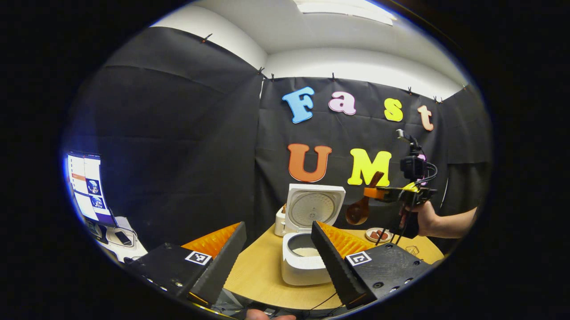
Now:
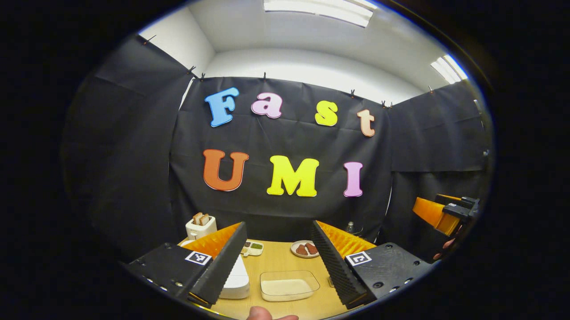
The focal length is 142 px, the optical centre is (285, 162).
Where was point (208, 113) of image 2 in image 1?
[288, 111]
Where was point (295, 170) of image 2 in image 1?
[371, 161]
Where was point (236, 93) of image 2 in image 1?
[311, 92]
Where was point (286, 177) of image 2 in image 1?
[364, 168]
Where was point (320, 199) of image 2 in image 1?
[392, 188]
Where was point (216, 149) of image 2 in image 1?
[300, 143]
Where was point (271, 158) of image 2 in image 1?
[351, 151]
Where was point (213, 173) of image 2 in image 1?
[298, 166]
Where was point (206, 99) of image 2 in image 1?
[284, 98]
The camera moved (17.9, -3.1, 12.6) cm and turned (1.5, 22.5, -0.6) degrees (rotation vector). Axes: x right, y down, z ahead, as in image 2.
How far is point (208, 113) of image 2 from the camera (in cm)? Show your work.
In image 1: (288, 111)
Lens distortion: too large to triangulate
Depth by eye ≈ 86.5 cm
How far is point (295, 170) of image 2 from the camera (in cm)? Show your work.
In image 1: (371, 161)
Lens distortion: too large to triangulate
Depth by eye ≈ 94.0 cm
